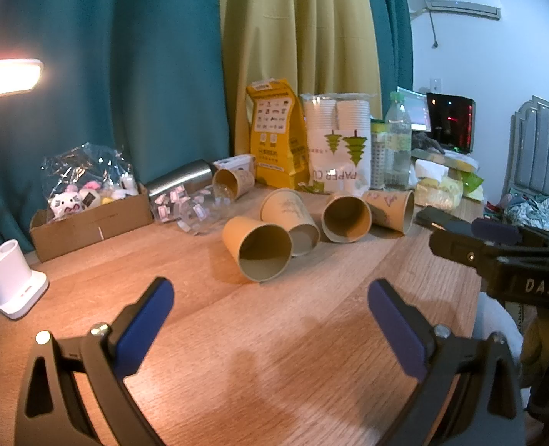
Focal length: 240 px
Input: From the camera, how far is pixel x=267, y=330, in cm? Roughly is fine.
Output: 20 centimeters
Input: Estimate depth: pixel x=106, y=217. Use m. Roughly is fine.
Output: 0.34 meters
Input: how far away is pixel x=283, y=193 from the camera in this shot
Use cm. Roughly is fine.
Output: 34 centimeters
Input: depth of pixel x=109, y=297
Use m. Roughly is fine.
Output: 0.23 meters
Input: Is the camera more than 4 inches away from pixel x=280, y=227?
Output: Yes
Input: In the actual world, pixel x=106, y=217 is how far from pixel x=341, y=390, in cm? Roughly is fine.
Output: 43 centimeters
